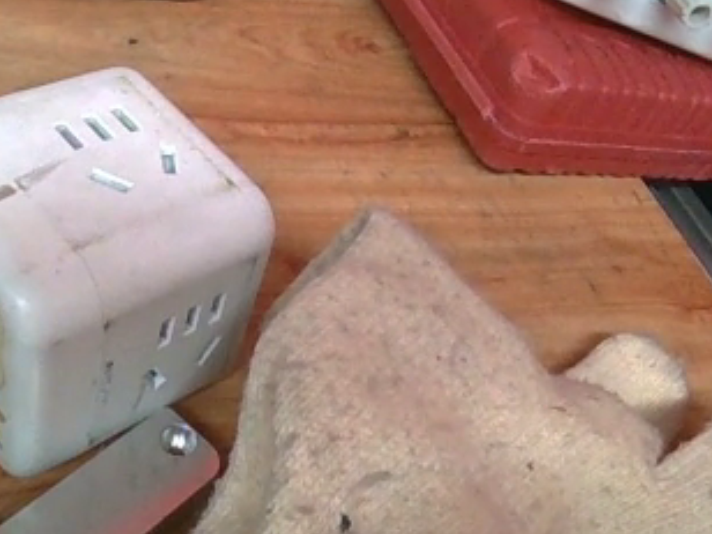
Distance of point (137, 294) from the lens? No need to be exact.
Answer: 16 centimetres
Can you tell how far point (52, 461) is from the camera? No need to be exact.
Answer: 17 centimetres
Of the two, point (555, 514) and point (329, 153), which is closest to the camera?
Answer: Point (555, 514)
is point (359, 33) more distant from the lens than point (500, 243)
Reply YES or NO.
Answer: YES
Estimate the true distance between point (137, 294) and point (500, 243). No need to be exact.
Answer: 15 centimetres
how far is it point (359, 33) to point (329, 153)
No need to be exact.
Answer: 8 centimetres
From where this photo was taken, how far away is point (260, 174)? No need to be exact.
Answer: 27 centimetres
